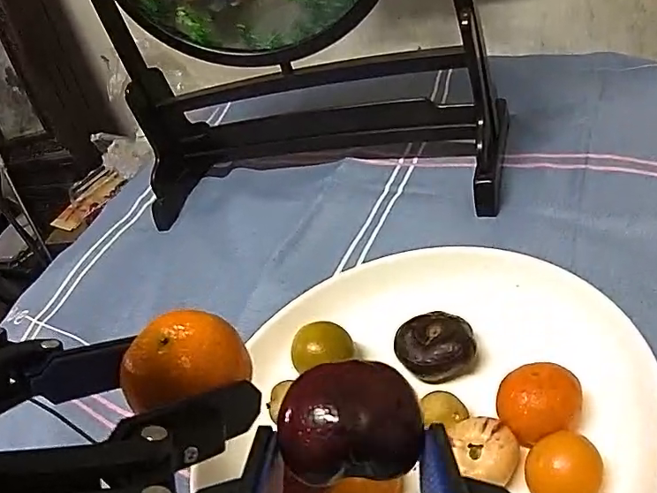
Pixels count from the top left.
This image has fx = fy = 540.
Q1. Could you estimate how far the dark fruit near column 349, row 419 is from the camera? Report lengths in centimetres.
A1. 11.0 cm.

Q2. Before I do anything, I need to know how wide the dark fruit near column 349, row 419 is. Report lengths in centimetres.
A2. 3.0 cm wide.

